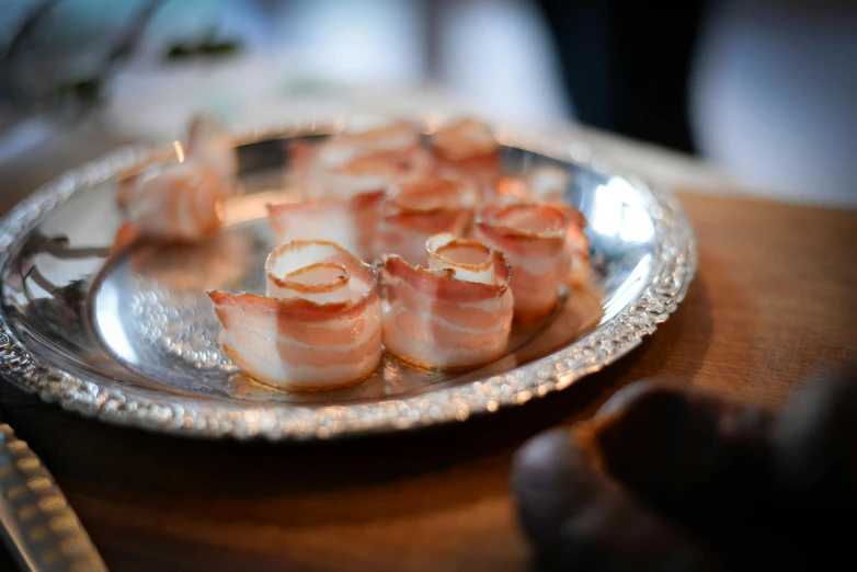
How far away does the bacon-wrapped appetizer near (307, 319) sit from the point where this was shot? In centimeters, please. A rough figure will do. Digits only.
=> 31
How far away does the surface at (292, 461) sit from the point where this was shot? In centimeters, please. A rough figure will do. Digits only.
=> 29
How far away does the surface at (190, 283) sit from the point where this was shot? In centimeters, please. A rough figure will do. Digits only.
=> 39
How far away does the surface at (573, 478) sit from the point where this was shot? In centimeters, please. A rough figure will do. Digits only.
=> 25
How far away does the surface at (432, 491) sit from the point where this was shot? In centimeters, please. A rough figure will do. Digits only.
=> 28
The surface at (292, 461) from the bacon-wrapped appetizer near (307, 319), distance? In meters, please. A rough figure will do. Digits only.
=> 0.04
